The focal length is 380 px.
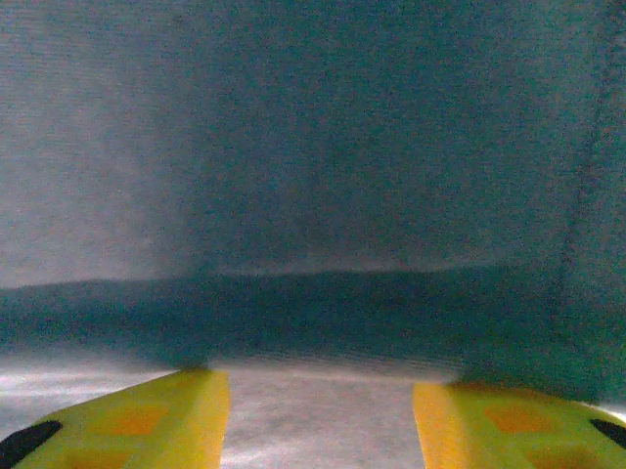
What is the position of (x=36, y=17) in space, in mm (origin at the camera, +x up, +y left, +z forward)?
(39, 48, 66)

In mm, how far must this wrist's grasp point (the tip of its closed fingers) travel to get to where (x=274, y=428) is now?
25

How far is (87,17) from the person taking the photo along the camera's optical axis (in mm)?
65

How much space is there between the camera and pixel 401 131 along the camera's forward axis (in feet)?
0.21

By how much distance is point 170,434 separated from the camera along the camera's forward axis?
61mm

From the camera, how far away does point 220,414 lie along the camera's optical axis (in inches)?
3.42

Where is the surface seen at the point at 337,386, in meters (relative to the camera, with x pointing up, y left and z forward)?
(-0.037, -0.006, 0.094)

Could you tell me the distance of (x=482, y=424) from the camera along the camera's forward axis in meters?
0.06

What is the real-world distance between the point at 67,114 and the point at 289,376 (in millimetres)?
74

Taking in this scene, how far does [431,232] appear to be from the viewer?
2.91 inches

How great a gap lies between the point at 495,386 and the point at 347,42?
0.07 metres

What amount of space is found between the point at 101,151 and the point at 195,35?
0.03 meters

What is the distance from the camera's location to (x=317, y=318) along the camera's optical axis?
8.7 cm

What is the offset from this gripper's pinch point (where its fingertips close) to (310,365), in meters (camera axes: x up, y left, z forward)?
(0.005, 0.002, -0.005)

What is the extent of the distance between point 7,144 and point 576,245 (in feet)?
0.38

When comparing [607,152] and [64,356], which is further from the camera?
[64,356]

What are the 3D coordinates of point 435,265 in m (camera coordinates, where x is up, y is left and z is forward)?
(-0.005, -0.025, 0.078)

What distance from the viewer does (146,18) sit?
0.208 feet

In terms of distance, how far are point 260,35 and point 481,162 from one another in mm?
43

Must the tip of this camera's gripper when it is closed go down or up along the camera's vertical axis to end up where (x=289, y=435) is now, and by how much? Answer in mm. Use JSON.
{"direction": "down", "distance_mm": 21}

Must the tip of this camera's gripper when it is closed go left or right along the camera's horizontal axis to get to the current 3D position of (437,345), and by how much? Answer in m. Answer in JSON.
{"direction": "right", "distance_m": 0.024}

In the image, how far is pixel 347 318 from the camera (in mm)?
85

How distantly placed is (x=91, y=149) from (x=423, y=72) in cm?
6.6

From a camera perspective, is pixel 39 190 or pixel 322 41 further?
pixel 39 190

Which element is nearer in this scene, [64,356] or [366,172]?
[366,172]
